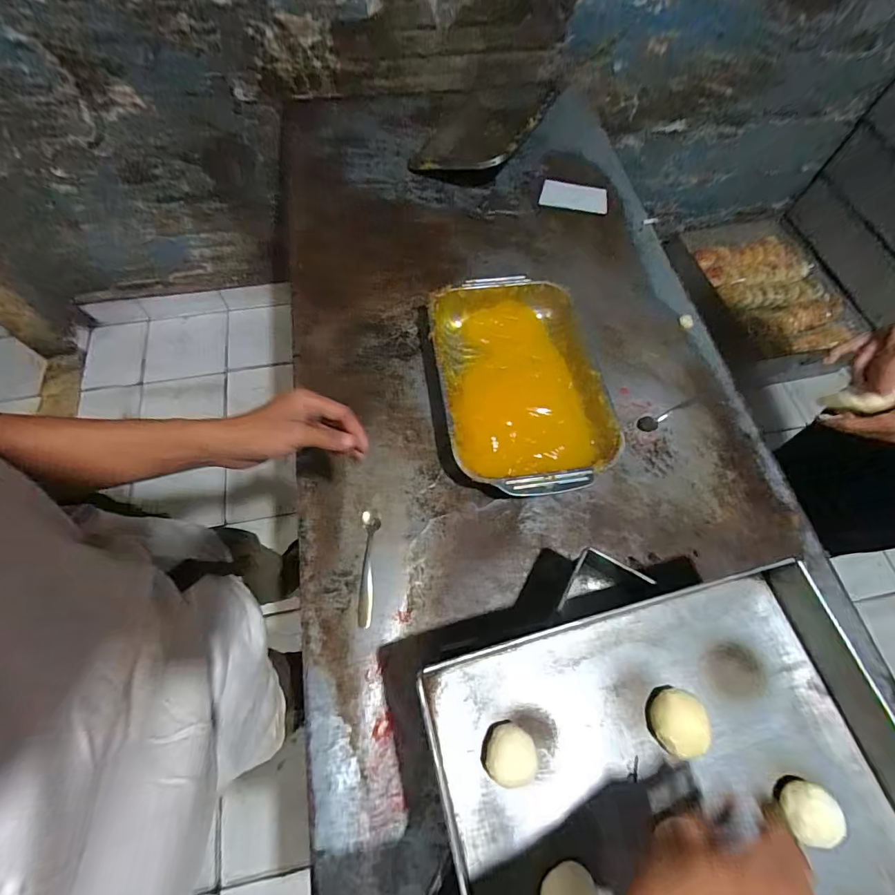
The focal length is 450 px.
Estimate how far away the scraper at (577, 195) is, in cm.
103.8
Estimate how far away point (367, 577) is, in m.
0.65
